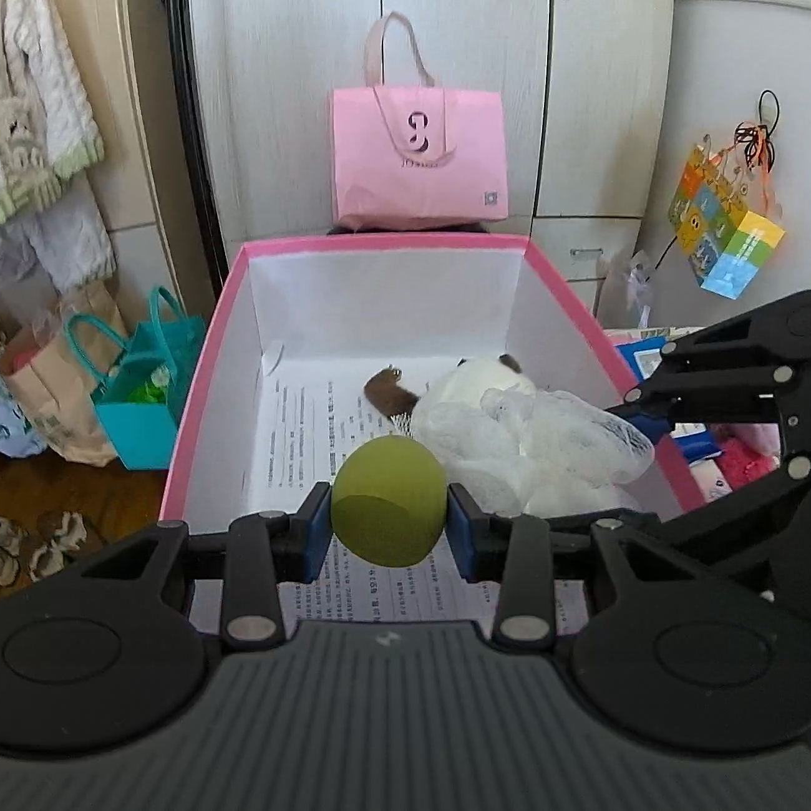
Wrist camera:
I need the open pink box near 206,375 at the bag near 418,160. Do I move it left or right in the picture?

right

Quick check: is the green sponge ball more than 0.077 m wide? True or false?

False.

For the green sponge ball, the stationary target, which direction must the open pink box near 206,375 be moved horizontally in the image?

right

